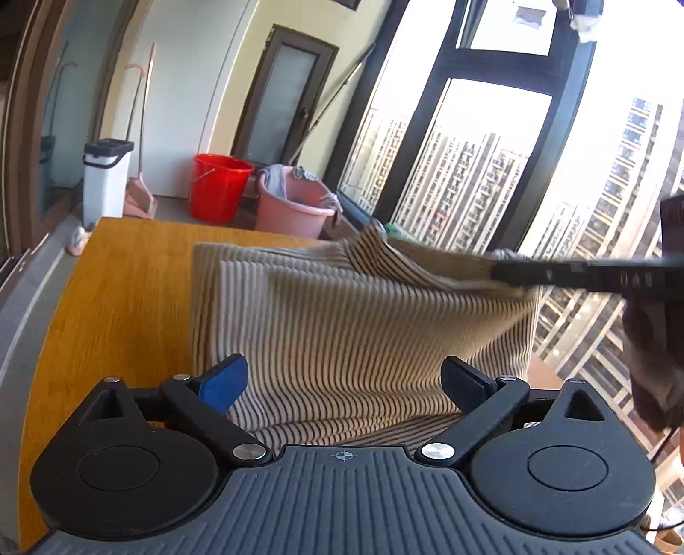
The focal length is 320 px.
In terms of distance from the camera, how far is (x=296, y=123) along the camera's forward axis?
178.9 centimetres

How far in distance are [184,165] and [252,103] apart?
21.51 inches

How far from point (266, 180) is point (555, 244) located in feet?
4.526

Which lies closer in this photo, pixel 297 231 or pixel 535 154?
pixel 535 154

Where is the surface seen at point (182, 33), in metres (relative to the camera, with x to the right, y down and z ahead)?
(-0.861, -1.354, 1.164)

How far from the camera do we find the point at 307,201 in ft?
5.809

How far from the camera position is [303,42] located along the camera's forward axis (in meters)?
1.491

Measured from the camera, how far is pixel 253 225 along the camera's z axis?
1.710 metres

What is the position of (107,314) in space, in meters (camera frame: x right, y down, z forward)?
(-0.169, 0.023, 0.186)

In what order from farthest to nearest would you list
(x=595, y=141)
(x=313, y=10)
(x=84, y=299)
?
(x=313, y=10) > (x=595, y=141) > (x=84, y=299)

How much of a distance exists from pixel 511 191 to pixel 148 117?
5.917 ft

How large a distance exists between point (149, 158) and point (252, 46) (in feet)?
2.871

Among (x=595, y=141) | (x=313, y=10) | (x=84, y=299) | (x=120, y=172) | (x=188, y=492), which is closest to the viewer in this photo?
(x=188, y=492)

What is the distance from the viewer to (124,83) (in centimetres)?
117.3

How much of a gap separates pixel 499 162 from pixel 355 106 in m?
1.163

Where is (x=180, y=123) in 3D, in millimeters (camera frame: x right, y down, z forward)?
(-906, -896, 1471)

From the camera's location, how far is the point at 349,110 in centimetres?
183.9

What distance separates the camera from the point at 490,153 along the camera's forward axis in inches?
41.18

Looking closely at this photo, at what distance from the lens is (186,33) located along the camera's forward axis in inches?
46.36

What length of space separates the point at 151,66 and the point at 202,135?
56.5cm

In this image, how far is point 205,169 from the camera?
1.451 metres

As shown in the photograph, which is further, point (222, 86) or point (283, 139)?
point (283, 139)
